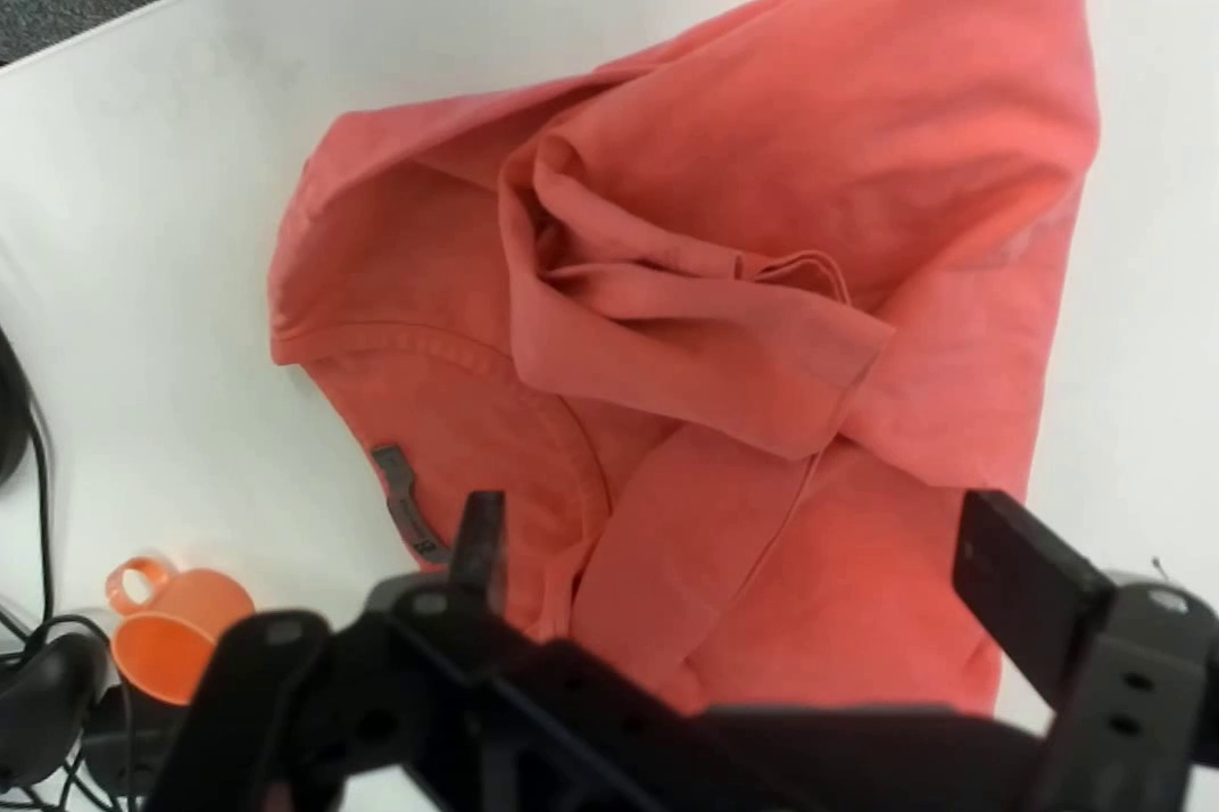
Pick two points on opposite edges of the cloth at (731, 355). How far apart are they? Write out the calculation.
Real size ~ 28.3 cm
Edges: (274, 355), (1046, 355)
Size in the image = 1046 - 274 = 772 px
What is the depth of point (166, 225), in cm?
33.7
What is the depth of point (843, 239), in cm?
26.5
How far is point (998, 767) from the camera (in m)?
0.087
